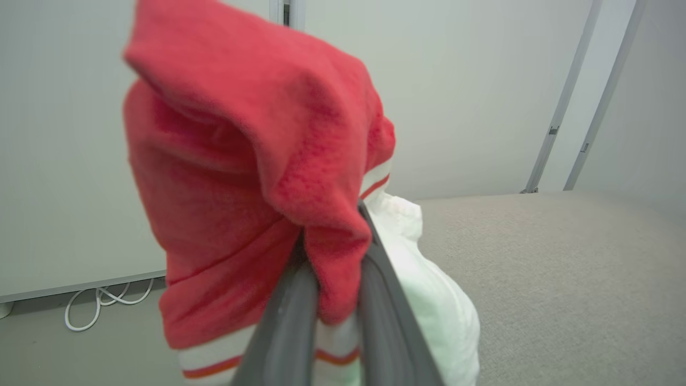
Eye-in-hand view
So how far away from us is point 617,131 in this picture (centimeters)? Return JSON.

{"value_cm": 92}

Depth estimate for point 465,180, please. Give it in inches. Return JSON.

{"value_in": 39}

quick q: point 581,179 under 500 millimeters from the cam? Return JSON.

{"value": false}

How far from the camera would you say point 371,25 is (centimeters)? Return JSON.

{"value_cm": 64}

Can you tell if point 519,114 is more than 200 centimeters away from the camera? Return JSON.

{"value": false}

